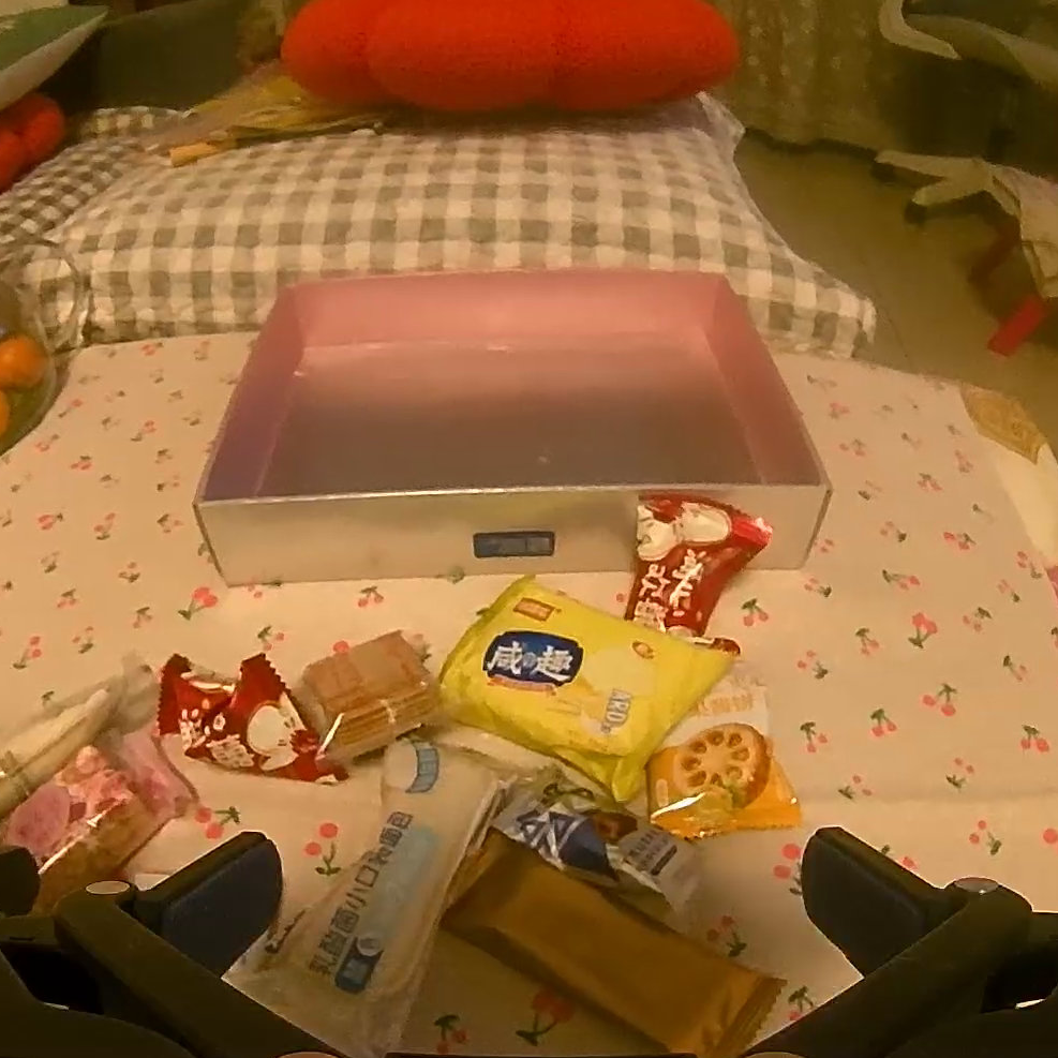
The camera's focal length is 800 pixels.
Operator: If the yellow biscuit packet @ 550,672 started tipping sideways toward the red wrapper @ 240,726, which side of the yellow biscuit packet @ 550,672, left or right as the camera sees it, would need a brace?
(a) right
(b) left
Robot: (b)
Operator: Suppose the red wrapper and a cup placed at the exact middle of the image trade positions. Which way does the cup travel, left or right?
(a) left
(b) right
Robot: (a)
